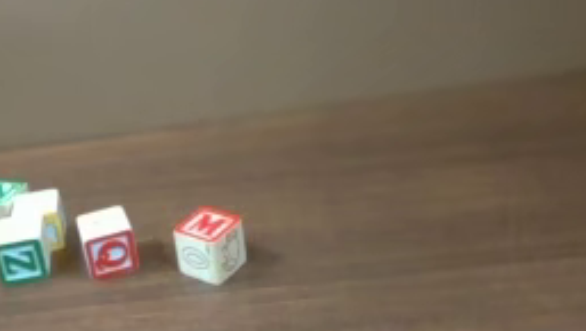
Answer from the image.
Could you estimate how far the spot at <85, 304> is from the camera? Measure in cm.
42 centimeters

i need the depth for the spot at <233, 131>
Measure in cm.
61 centimeters

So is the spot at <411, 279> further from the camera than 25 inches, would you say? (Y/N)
N

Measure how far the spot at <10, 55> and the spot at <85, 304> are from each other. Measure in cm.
26 centimeters

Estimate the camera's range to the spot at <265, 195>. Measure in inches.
20 inches

